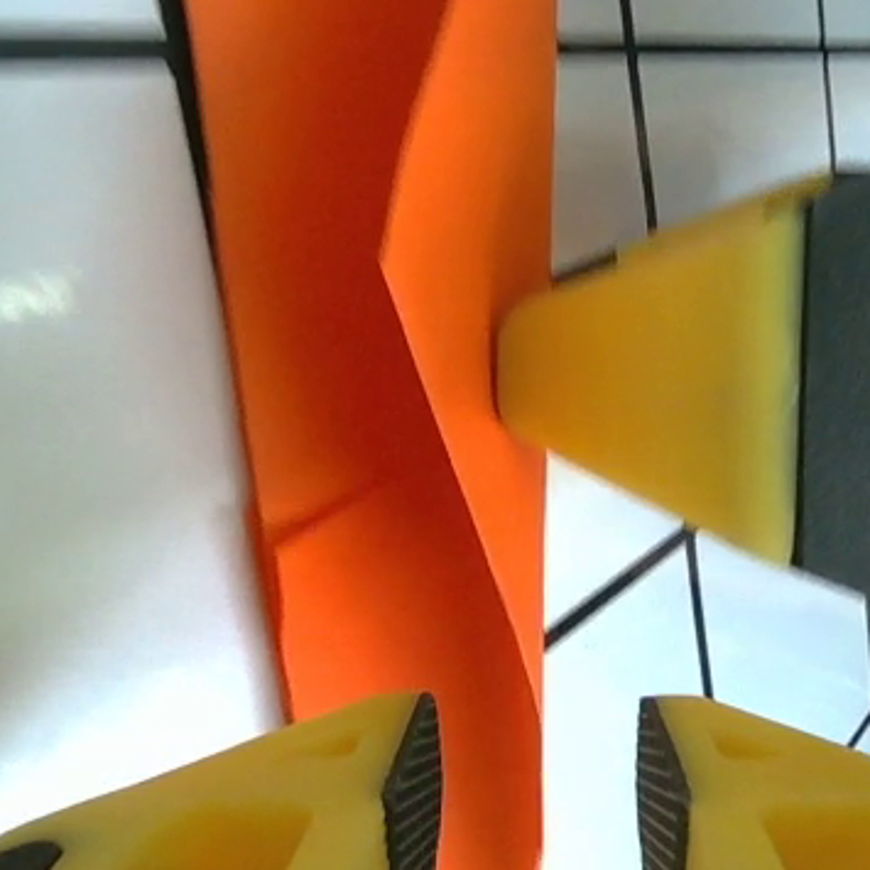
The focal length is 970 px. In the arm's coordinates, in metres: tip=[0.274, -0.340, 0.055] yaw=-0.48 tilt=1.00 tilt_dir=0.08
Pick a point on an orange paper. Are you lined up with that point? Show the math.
Orange paper: at (334, 160)
Where the gripper would land if lowered vertically: (246, 658)
Error right in the picture ≈ 0.011 m
Error up in the picture ≈ 0.065 m
Picture right, in the arm's axes = (cos(yaw), sin(yaw)) = (cos(-0.48), sin(-0.48)) = (0.887, -0.462)
Picture up, in the arm's axes = (-sin(yaw), cos(yaw)) = (0.462, 0.887)
Move = error right × picture right + error up × picture up = 0.011 × (0.887, -0.462) + 0.065 × (0.462, 0.887) = (0.040, 0.053) m
Goal = tip + move = (0.274, -0.340) + (0.040, 0.053) = (0.314, -0.287) m
Distance to move = √(0.040² + 0.053²) = 0.066 m
Lined up (within 0.02 m)? 0.066 ≥ 0.02, so no
